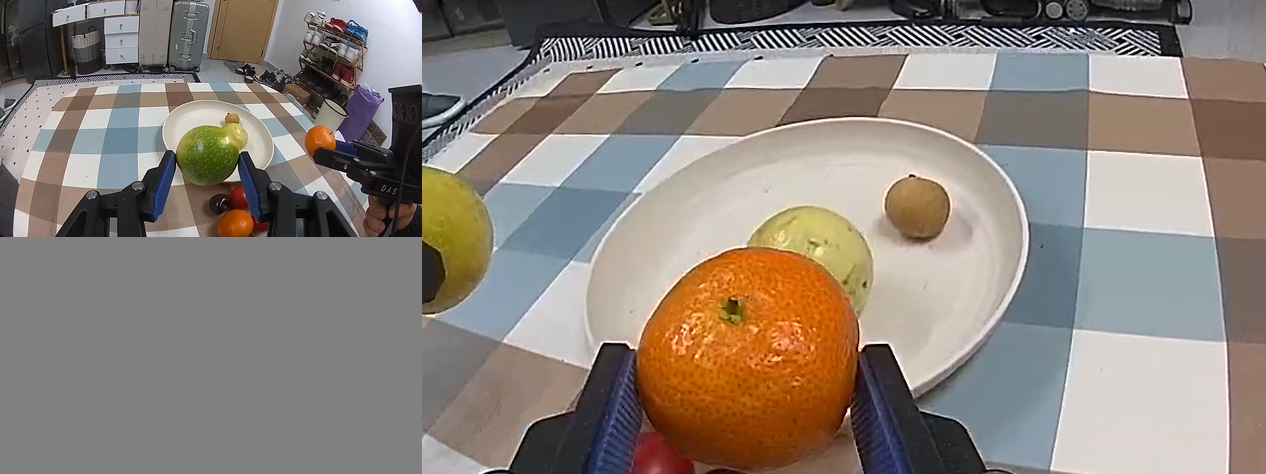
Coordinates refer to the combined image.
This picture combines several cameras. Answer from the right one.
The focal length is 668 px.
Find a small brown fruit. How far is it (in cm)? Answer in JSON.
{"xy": [916, 205], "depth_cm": 28.6}
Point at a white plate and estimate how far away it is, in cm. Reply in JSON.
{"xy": [961, 316], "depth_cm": 25.3}
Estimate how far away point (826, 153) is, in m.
0.357
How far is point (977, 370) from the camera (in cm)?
23.6
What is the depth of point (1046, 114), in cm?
35.8
